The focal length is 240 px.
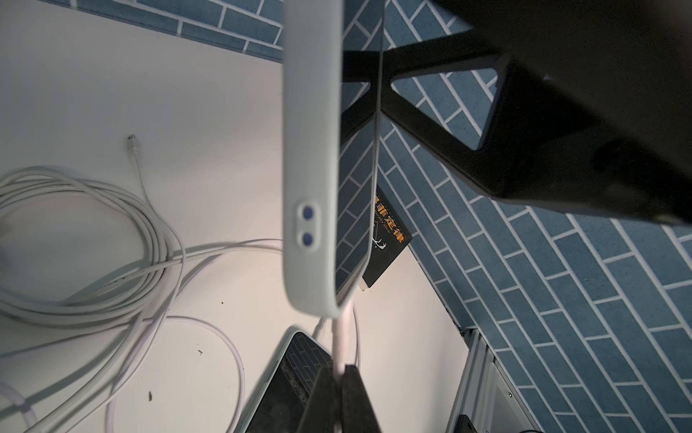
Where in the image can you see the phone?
[310,150]

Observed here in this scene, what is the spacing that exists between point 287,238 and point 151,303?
24.1cm

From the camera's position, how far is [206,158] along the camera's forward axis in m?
0.312

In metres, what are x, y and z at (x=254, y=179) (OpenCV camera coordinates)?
(-0.120, -0.067, 0.346)

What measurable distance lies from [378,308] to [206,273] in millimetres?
262

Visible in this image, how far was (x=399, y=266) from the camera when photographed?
19.25 inches

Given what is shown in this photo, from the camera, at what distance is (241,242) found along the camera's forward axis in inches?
11.64

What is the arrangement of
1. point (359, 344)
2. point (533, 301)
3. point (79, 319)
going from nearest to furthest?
point (79, 319), point (359, 344), point (533, 301)

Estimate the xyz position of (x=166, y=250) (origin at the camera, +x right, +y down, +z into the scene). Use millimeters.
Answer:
(-173, 19, 244)

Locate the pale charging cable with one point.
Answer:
(342, 337)

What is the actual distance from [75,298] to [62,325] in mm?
19

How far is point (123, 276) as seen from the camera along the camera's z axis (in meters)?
0.214

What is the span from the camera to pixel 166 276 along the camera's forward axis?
0.235m

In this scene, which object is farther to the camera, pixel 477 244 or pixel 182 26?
pixel 477 244

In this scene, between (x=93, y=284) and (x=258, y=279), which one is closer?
(x=93, y=284)

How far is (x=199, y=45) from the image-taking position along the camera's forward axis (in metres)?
0.387

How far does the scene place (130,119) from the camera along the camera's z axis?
273 millimetres

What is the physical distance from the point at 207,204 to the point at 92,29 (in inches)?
9.37

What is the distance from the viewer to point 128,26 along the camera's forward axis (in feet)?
1.055
